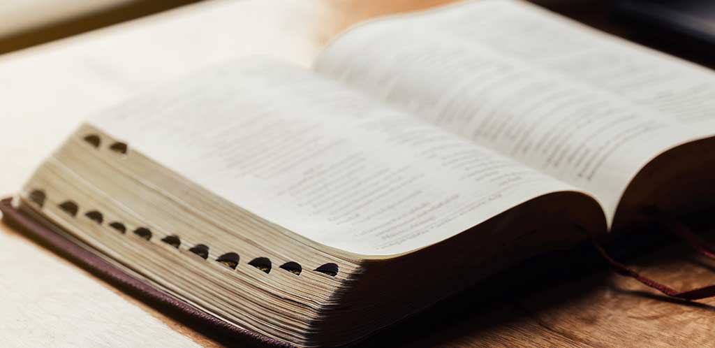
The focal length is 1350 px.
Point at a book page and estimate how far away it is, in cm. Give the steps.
Pixel: (322, 156)
Opposite edges: (108, 110), (569, 189)
Apparent size = sqrt((569 - 108)^2 + (189 - 110)^2) = 468 px
Real size ≈ 22.0 cm
Distance = focal length * real size / apparent size = 1350 * 22.0 / 468 = 63.5 cm
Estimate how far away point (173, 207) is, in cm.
61.5
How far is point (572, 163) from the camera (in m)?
0.648
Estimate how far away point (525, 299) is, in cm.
60.8
